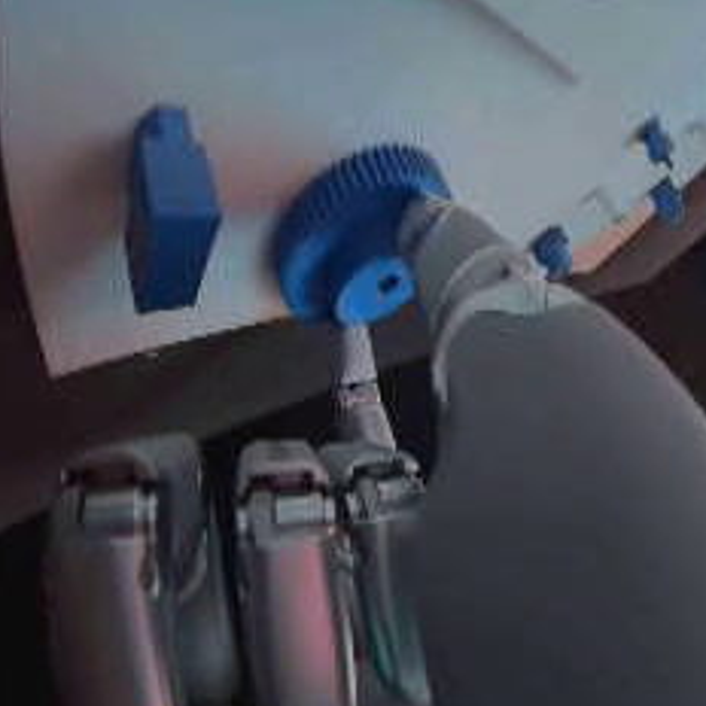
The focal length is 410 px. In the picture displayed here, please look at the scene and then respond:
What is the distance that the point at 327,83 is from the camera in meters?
0.087

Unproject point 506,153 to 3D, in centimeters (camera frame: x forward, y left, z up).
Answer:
(13.5, -5.2, 5.9)

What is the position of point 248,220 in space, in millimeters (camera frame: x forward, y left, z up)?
(111, 29, 29)

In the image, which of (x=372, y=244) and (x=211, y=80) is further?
(x=372, y=244)

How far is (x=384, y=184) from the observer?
0.113m

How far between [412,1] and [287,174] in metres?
0.046

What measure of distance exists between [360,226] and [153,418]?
12.2 centimetres

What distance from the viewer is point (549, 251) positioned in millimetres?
205

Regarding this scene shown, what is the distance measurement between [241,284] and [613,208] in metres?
0.228

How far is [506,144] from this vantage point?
0.428 ft

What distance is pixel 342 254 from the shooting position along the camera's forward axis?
12.7 centimetres

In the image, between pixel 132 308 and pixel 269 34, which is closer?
pixel 269 34

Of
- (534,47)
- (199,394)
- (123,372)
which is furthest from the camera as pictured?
(199,394)

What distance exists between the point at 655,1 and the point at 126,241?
0.153 metres

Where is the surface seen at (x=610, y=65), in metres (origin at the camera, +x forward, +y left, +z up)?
(0.109, -0.082, 0.082)

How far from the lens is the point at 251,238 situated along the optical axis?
117 millimetres

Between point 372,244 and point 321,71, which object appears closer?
point 321,71

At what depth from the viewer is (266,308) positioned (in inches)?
5.91

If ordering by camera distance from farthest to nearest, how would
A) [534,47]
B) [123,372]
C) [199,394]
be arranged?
1. [199,394]
2. [123,372]
3. [534,47]

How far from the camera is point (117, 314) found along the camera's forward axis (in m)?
0.113

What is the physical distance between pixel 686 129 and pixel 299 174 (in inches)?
8.57

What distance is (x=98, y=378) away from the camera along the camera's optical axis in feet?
0.450

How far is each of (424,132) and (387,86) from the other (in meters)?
0.023
